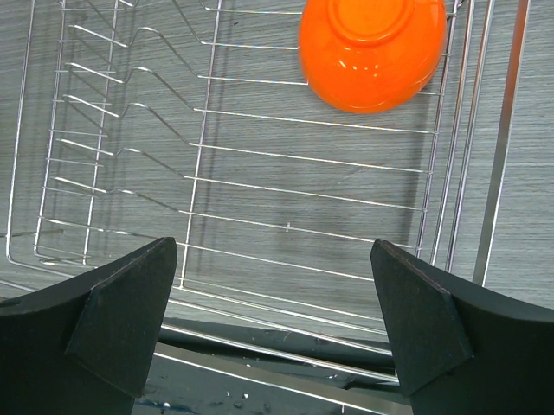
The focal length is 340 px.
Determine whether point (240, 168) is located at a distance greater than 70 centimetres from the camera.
Nope

